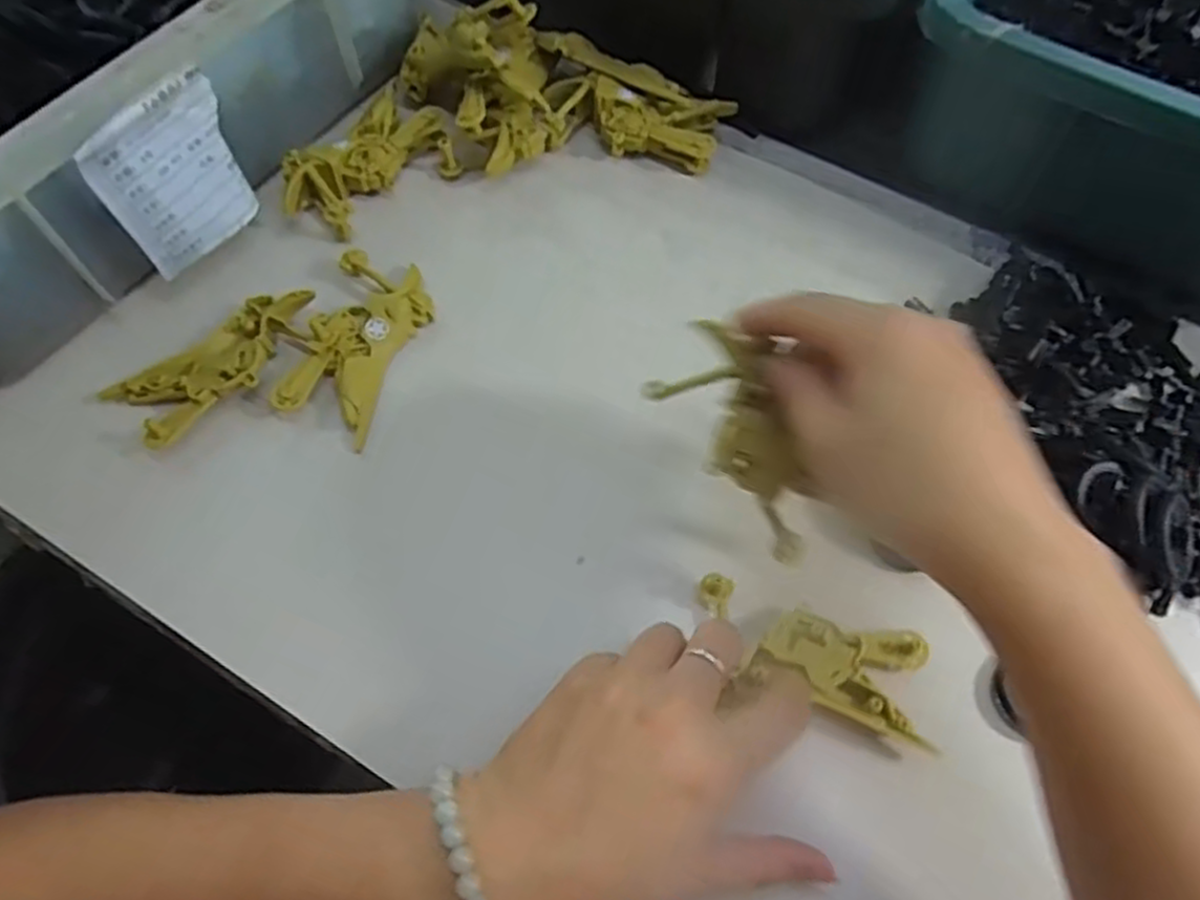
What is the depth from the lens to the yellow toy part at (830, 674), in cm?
31.8
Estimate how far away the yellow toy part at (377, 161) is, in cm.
41.7
